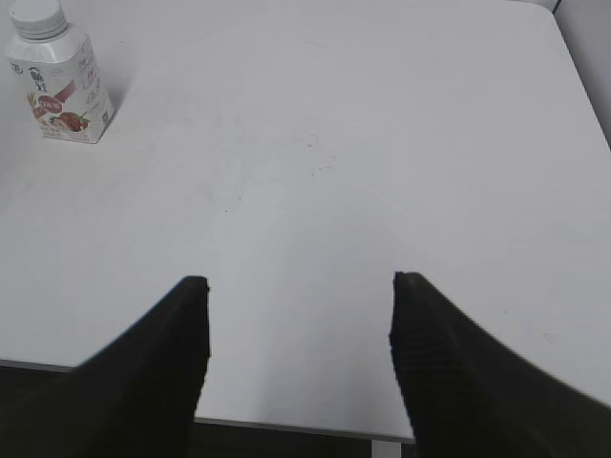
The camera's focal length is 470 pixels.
gripper has to go right for the bottle near <60, 85>? Return a boolean.
False
Along the approach axis only, how far from the fingertips to the bottle near <60, 85>, in millimetres? Roughly is fine.
315 mm
